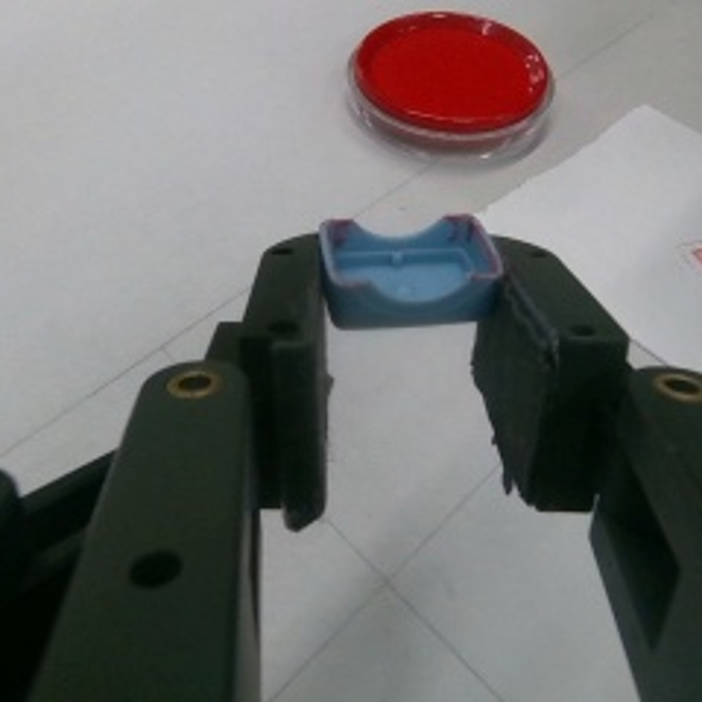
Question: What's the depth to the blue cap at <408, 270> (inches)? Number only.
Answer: 3.4

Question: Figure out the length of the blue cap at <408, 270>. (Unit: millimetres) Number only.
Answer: 23

